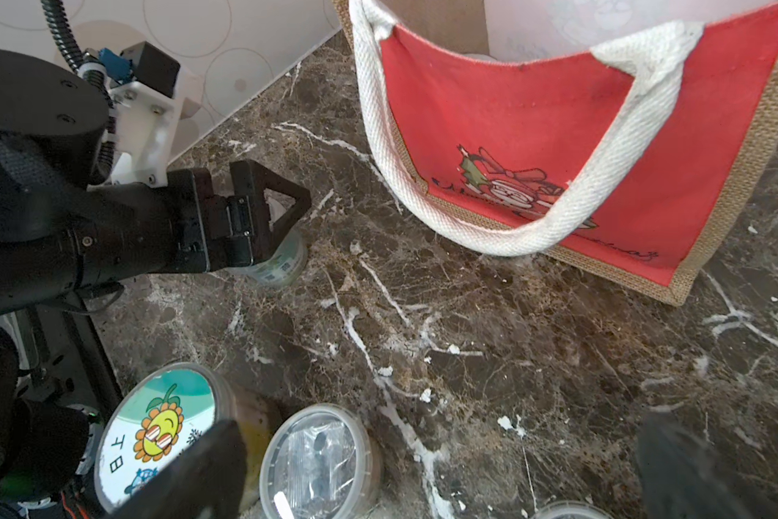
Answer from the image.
How far forward until the jaws are level with the sunflower-sticker jar located at (161, 430)? No need to be exact. Write numbers in words. four inches
alignment move for the canvas bag located at (586, 144)? No need to be exact. Write numbers in words. right by three inches, up by one inch
Still short of the canvas bag located at (586, 144) after the jaws advance 7 inches straight ahead? (Y/N) N
how much left or right till im lined up with the sunflower-sticker jar located at (161, 430)
No need to be exact. Write numbers in words. left by seven inches
